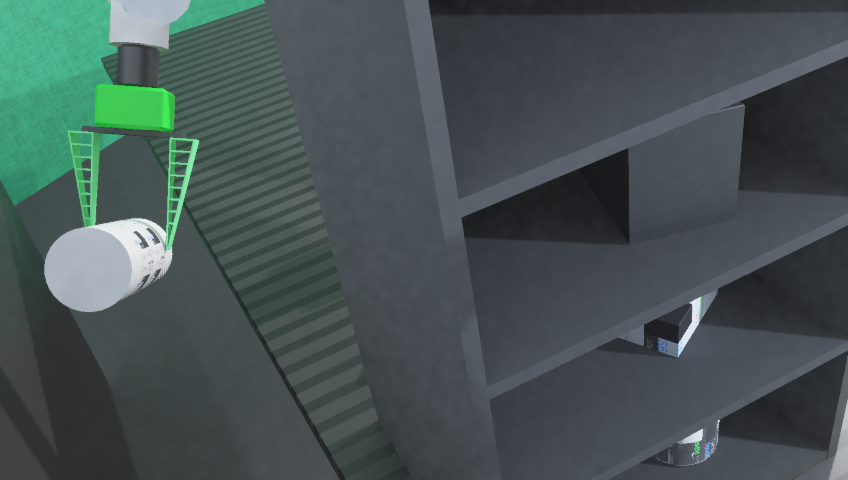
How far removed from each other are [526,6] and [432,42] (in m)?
0.27

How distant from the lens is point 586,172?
2.322ft

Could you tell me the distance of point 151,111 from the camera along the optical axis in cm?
88.5

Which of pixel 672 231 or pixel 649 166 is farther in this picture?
pixel 672 231

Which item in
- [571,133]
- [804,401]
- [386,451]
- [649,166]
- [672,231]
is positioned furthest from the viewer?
[386,451]

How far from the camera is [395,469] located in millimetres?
890

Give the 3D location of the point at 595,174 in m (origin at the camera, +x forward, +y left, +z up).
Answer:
(0.684, -0.136, 0.052)

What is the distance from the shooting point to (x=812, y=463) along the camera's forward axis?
81.4 cm

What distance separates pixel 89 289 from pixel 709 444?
59.0 cm

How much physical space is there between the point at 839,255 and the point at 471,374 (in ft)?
1.17

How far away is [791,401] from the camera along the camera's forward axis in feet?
2.75

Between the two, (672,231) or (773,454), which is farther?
(773,454)

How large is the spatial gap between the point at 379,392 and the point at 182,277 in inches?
76.98

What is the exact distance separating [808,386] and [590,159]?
449mm

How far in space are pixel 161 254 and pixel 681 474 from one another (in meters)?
0.57

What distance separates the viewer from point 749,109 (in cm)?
73.3

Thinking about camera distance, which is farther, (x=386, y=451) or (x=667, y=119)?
(x=386, y=451)

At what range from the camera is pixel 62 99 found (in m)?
3.25

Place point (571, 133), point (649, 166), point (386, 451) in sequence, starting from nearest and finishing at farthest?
point (571, 133) < point (649, 166) < point (386, 451)

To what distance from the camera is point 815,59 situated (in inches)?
20.99

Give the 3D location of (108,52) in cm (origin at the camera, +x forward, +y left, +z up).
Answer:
(337.0, 123.2, 73.2)

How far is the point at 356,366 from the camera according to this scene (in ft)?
3.34

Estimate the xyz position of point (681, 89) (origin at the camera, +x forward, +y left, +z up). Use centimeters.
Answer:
(52.0, -15.5, 9.1)
